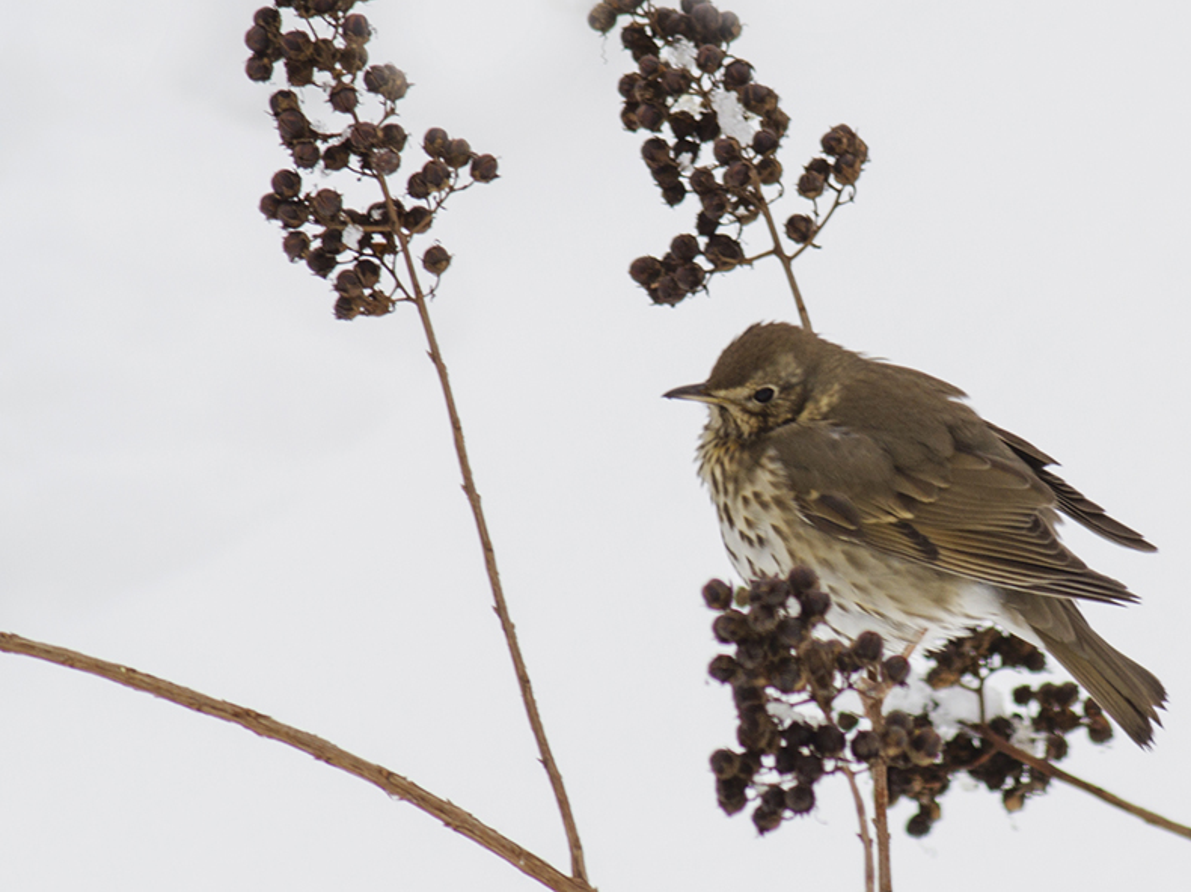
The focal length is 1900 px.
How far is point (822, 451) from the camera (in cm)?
65.8
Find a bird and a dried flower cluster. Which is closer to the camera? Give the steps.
Bird: pixel (905, 508), depth ≈ 65.4 cm
Dried flower cluster: pixel (829, 725), depth ≈ 48.9 cm
Compare the depths: 48.9 < 65.4
Closer to the camera: dried flower cluster
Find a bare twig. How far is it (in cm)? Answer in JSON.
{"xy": [486, 549], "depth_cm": 54.2}
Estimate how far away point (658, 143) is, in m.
0.57
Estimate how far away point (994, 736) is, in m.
0.54
